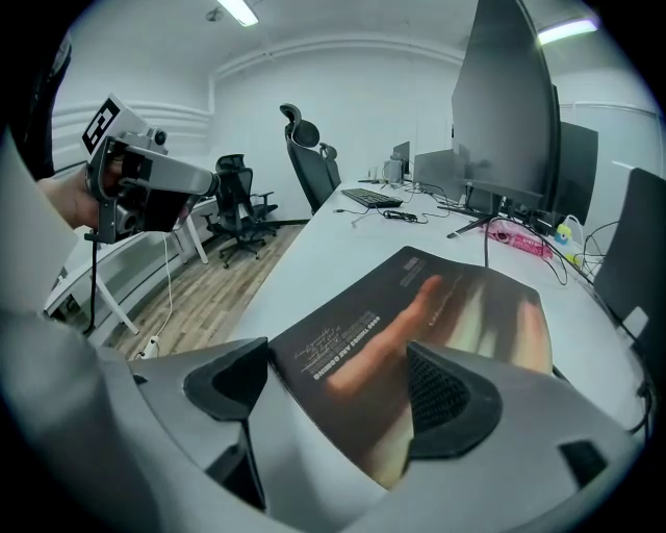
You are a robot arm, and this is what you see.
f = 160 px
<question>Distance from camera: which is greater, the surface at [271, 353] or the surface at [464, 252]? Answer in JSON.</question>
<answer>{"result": "surface at [464, 252]"}</answer>
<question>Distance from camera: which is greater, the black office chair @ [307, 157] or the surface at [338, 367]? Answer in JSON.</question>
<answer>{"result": "black office chair @ [307, 157]"}</answer>
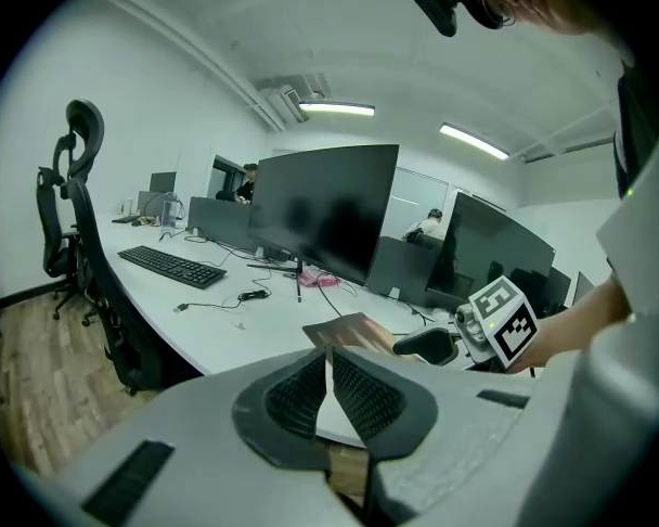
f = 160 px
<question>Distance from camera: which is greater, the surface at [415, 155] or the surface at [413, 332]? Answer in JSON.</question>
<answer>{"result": "surface at [415, 155]"}</answer>
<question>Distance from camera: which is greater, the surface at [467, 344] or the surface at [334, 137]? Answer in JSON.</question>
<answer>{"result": "surface at [334, 137]"}</answer>
